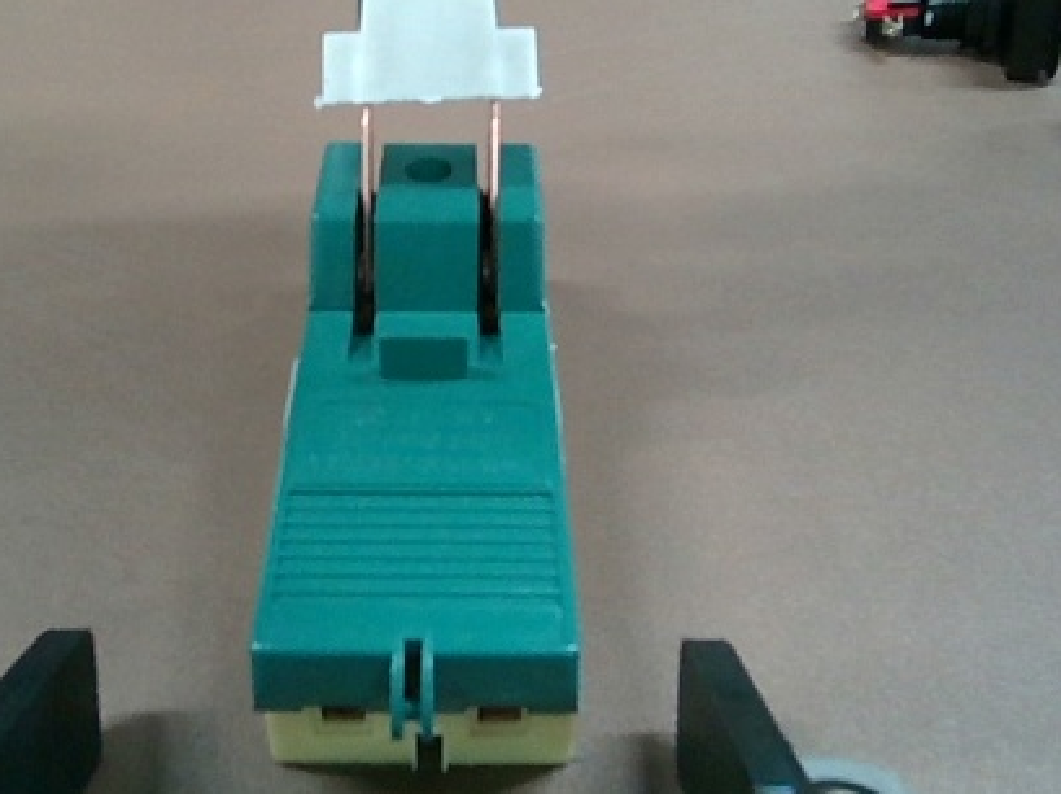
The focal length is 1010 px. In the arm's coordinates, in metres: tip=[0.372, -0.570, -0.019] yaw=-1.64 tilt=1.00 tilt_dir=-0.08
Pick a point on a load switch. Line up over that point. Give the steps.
Load switch: pixel (418, 515)
Where the gripper would land: (385, 697)
Gap right in the image: about 0.006 m
Gap up in the image: about 0.004 m
Image right, in the arm's axes = (cos(yaw), sin(yaw)) = (cos(-1.64), sin(-1.64)) = (-0.069, -0.998)
Image up, in the arm's axes = (-sin(yaw), cos(yaw)) = (0.998, -0.069)
Move = gap right * image right + gap up * image up = 0.006 * (-0.069, -0.998) + 0.004 * (0.998, -0.069) = (0.004, -0.006) m
New position = tip + move = (0.372, -0.570) + (0.004, -0.006) = (0.376, -0.576) m
Length of the move = sqrt(0.004^2 + (-0.006)^2) = 0.007 m
Lined up already (within 0.02 m)? 0.007 < 0.02, so yes
